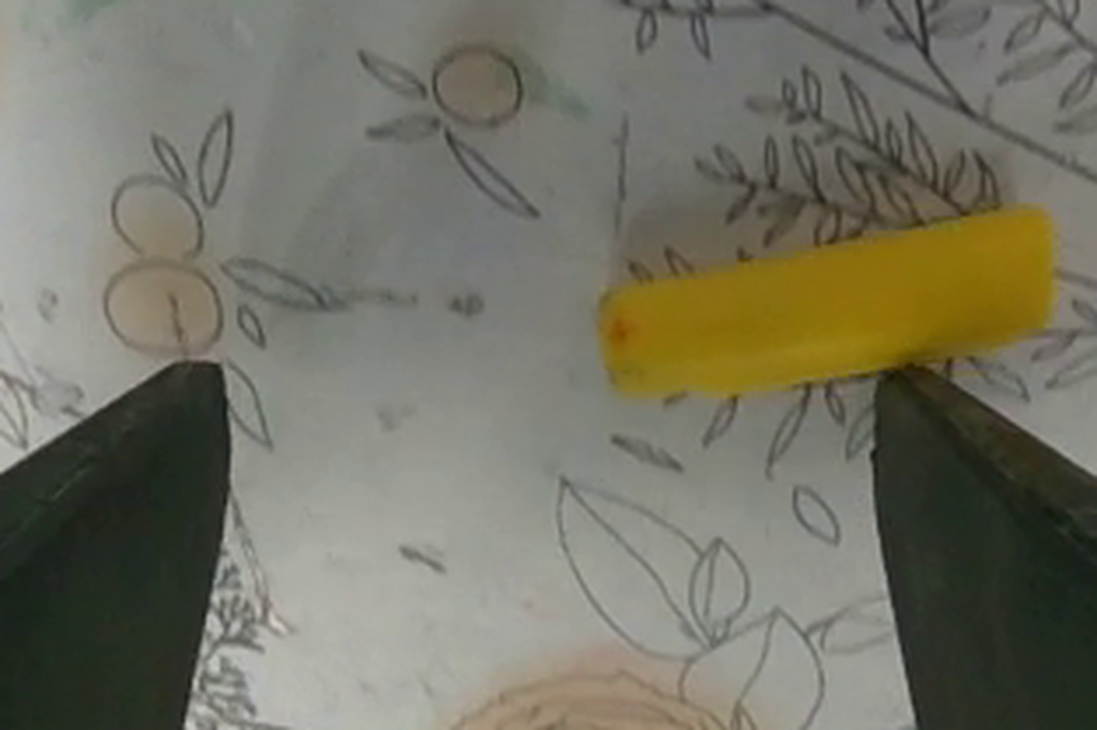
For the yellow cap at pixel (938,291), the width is 12 mm.
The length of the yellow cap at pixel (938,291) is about 42 mm.
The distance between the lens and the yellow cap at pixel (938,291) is 140 mm.
